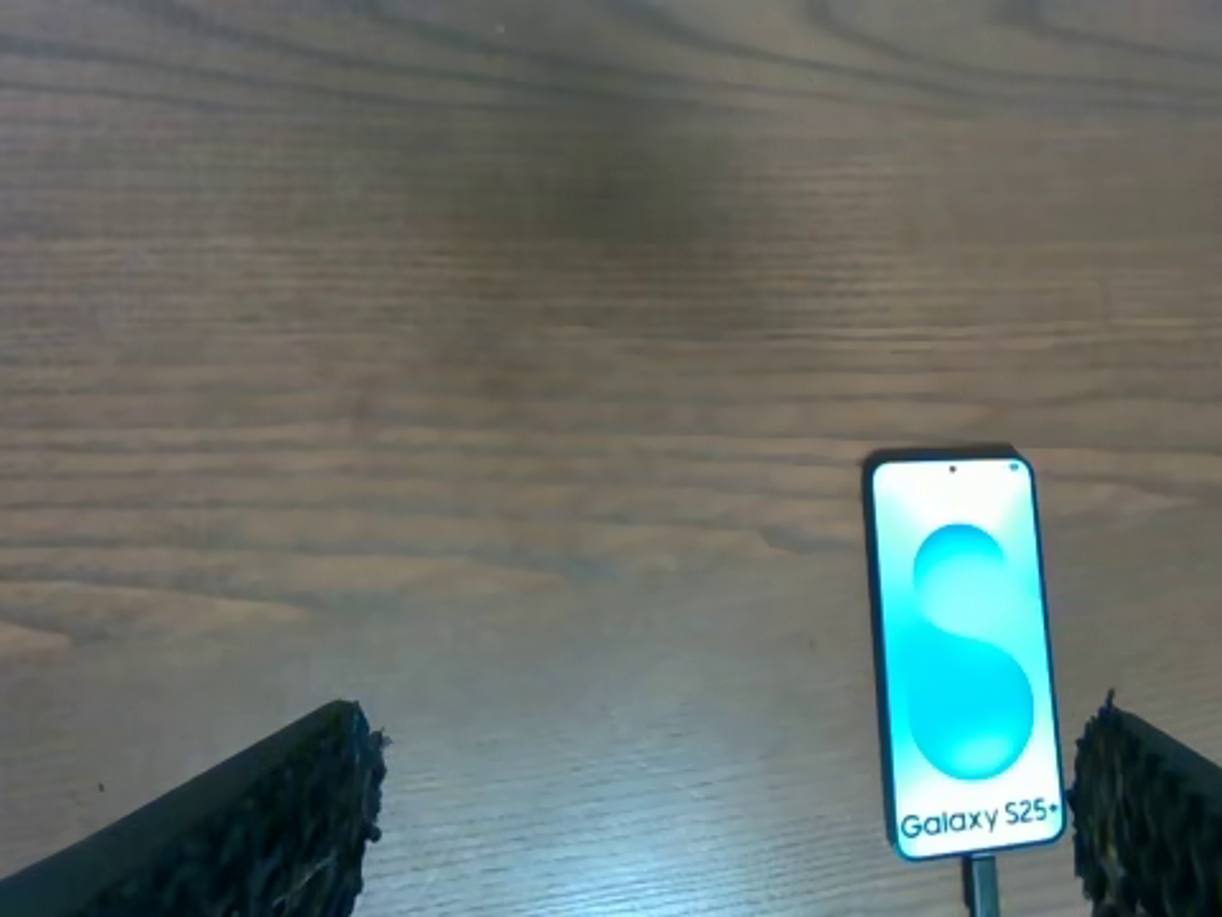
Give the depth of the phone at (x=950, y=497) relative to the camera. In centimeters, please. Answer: 34.1 cm
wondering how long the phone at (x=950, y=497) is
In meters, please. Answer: 0.159 m
